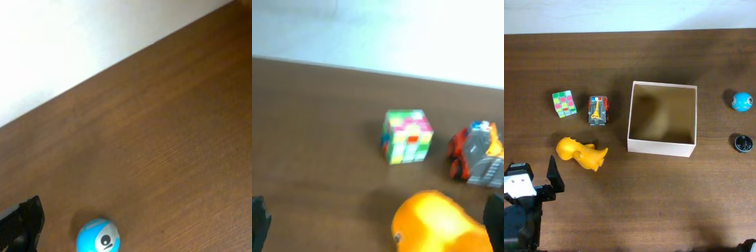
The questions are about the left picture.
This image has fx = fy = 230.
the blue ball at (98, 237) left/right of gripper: left
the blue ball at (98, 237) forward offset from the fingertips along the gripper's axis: 13.3 cm
